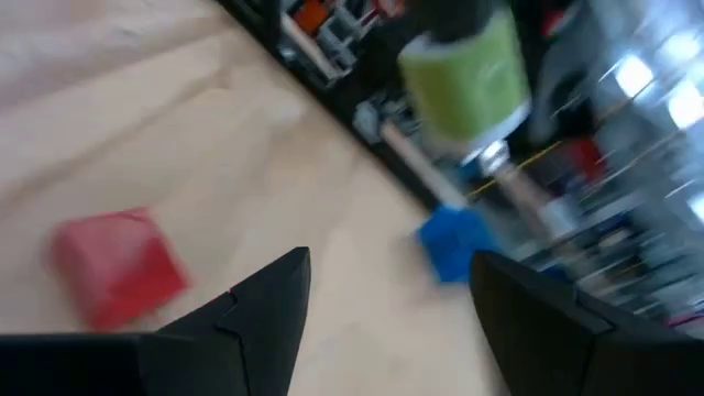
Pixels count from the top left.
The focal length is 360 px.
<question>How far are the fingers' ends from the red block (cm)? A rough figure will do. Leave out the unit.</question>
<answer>15</answer>
